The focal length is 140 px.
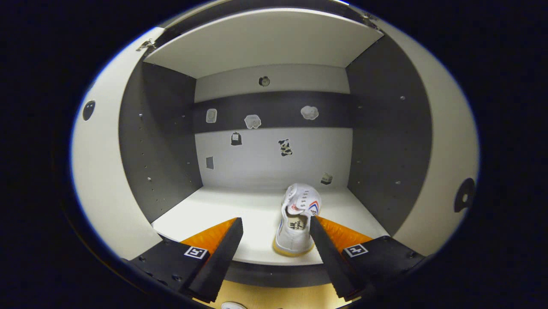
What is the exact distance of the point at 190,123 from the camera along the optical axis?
0.362 meters

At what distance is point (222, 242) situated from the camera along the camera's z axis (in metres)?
0.087

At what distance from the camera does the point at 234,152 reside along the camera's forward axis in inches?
15.53

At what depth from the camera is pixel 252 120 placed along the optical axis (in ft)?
1.208

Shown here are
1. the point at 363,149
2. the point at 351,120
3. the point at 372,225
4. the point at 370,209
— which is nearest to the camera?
the point at 372,225

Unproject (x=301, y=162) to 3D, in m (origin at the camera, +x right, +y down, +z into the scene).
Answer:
(0.077, 0.013, 0.386)

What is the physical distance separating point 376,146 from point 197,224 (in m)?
0.430

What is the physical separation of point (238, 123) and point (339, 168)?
13.23 inches

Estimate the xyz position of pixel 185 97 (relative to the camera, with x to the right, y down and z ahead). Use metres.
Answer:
(-0.276, -0.212, 0.314)

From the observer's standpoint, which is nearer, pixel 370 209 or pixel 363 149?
pixel 370 209

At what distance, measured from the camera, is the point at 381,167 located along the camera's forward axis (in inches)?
8.49

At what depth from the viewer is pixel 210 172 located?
0.417 meters

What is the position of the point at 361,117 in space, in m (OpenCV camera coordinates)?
(0.221, -0.116, 0.281)

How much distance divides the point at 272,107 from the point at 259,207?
0.299 metres

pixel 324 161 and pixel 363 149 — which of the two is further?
pixel 324 161

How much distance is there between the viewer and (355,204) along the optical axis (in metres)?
0.288

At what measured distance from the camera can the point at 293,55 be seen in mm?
261

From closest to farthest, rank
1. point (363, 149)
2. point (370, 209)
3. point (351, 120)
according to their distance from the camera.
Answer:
point (370, 209) < point (363, 149) < point (351, 120)

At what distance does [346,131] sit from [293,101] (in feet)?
0.598

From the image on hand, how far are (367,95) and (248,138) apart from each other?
0.344 meters

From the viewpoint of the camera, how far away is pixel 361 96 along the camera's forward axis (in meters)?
0.258

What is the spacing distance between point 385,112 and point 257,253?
1.176ft

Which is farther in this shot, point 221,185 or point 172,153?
point 221,185
